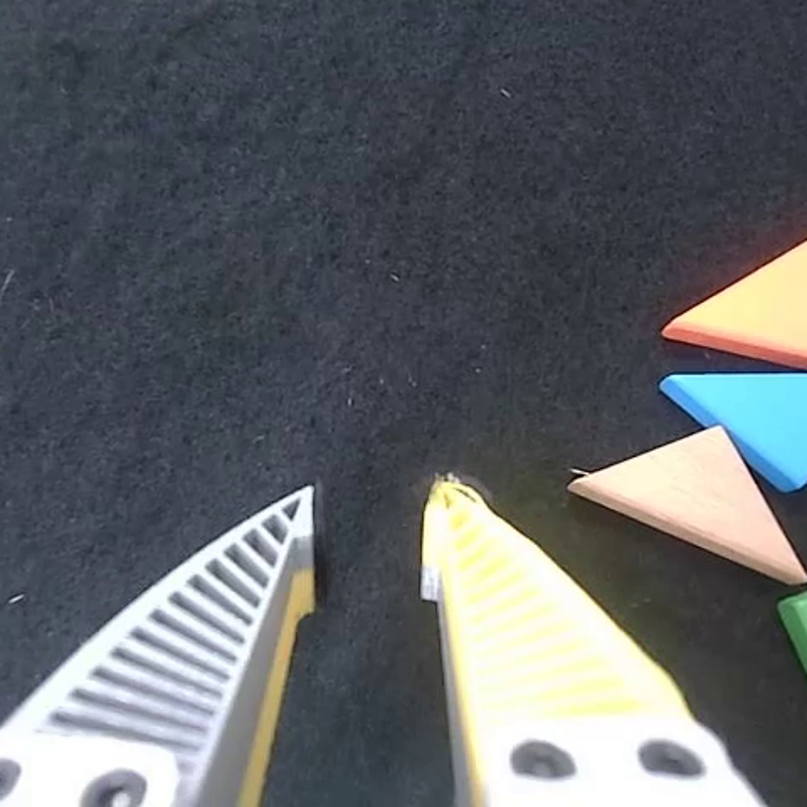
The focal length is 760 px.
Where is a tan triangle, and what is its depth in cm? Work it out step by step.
Pixel: (690, 488)
Opposite edges: (685, 539), (728, 438)
Apparent span = √((728 − 685)² + (539 − 438)²) = 110 px
True span ≈ 2.2 cm
Distance from the camera = focal length × true span / apparent span = 760 × 2.2 / 110 = 15.2 cm
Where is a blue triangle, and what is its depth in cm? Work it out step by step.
Pixel: (787, 421)
Opposite edges: (776, 373), (777, 487)
Apparent span = √((777 − 776)² + (487 − 373)²) = 114 px
True span ≈ 2.3 cm
Distance from the camera = focal length × true span / apparent span = 760 × 2.3 / 114 = 15.3 cm
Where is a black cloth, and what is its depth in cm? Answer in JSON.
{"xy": [197, 259], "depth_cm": 17.5}
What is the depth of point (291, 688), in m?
0.150
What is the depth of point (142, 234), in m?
0.177
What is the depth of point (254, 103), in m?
0.186
